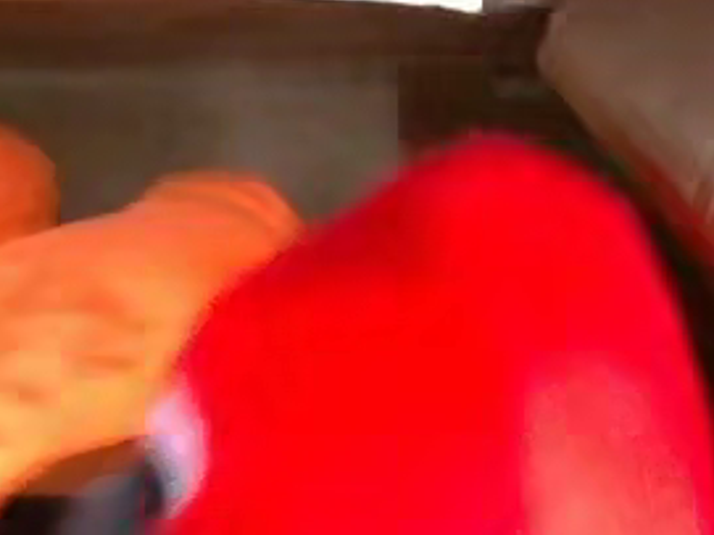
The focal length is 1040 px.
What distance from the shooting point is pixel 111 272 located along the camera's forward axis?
0.111 metres

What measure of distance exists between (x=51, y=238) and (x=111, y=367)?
0.025 meters

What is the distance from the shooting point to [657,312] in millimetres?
83

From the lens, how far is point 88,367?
100 mm

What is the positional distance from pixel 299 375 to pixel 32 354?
0.033m

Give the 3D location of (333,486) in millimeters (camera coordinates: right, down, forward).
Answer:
(-2, 16, 76)

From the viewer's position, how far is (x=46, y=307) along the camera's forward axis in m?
0.108

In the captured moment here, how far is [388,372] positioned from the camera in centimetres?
7.7

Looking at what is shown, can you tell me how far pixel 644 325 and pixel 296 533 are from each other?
31mm

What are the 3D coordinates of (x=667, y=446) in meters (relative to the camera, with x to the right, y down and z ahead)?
(0.024, 0.014, 0.078)

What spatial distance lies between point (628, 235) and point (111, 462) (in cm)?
4.8

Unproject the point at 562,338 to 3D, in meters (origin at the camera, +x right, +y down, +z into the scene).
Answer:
(0.015, 0.005, 0.077)

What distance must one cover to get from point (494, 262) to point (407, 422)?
0.049ft

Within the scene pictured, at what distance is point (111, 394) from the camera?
0.097m

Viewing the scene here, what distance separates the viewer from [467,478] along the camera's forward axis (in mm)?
72

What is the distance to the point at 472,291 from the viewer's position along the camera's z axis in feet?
0.261

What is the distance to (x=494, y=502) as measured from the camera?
71 mm
